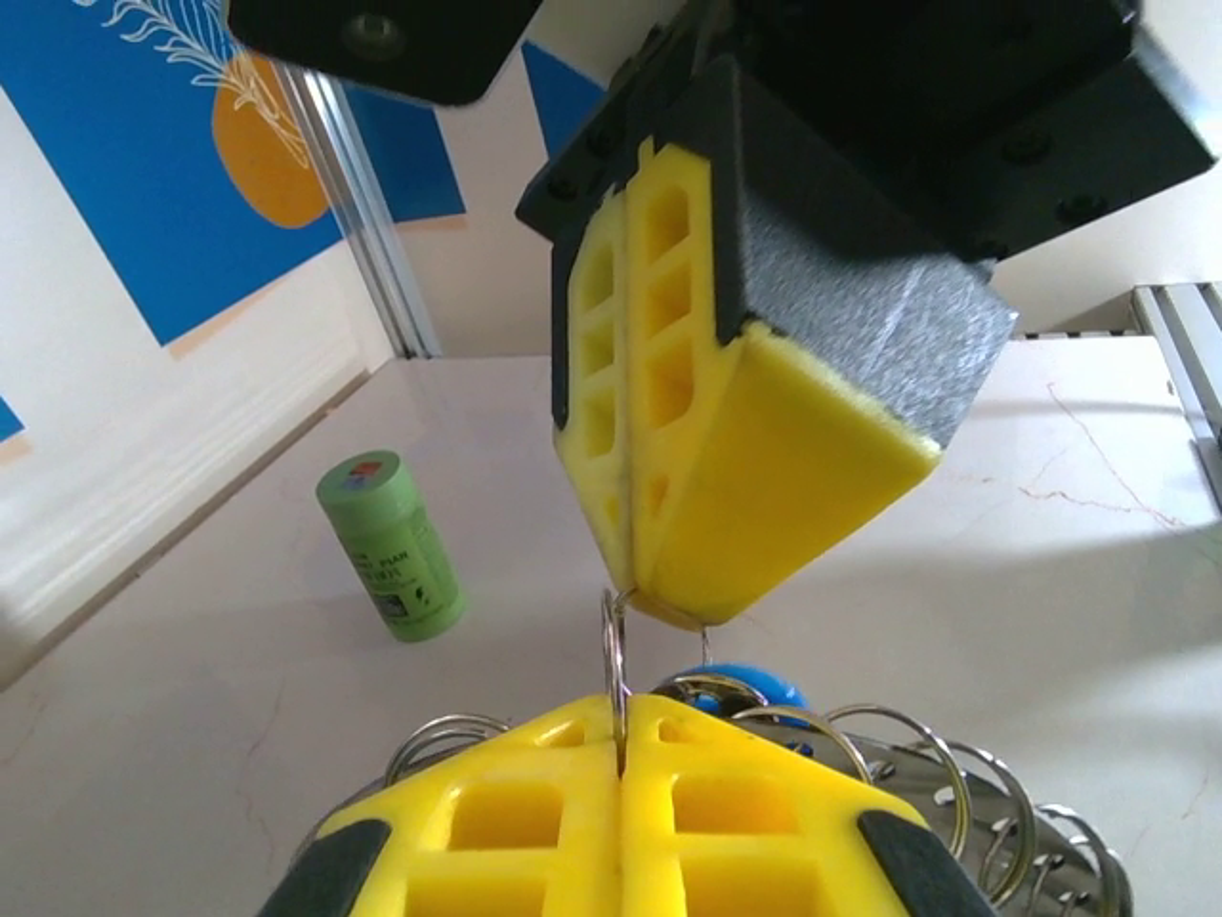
Q: What width must the gripper clear to close on the upright green cylinder?
(A) 4.8 cm (B) 7.5 cm
A: A
Q: Determine the length of the upright green cylinder.
(A) 7.8 cm (B) 11.6 cm (C) 17.1 cm (D) 25.3 cm
A: B
Q: Estimate the distance between the camera and the upright green cylinder.
(A) 17.3 cm (B) 26.6 cm (C) 63.0 cm (D) 41.0 cm
A: D
